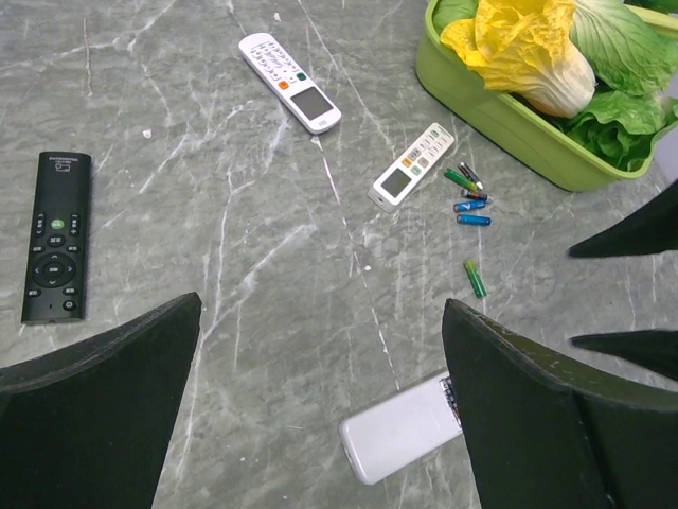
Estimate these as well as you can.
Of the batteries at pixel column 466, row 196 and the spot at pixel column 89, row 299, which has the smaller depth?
the spot at pixel column 89, row 299
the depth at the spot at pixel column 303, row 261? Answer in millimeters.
408 millimeters
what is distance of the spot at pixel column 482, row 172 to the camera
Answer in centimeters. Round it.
54 centimeters
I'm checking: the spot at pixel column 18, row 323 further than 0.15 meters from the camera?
yes
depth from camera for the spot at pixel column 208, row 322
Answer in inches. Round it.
14 inches
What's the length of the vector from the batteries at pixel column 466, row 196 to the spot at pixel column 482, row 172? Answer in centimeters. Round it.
6 centimeters
